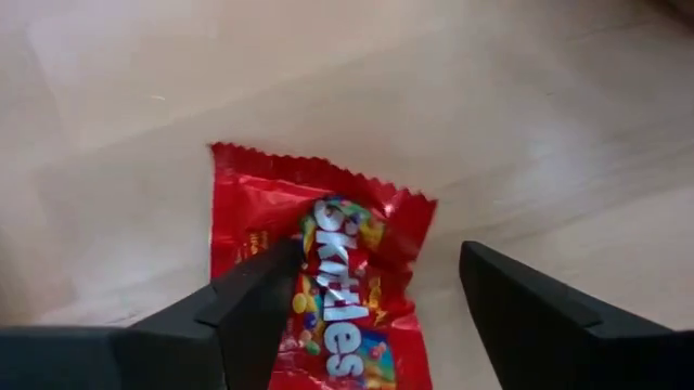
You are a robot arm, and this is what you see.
Determine the distance from the red candy packet at (326, 272) to point (553, 61). I need it in inches. Return JSON.
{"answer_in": 3.5}
Give the depth of the red candy packet at (326, 272) relative to the camera. I need it in inches. Return JSON.
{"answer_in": 4.0}
How far back from the lens is point (308, 185), in inches? Return JSON.
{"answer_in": 4.0}
How much distance separates the camera from point (553, 61), in inches? Return JSON.
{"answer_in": 3.9}
Based on this photo, what's the distance between point (270, 356) and point (201, 72), in inches? Return JSON.
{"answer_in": 3.2}
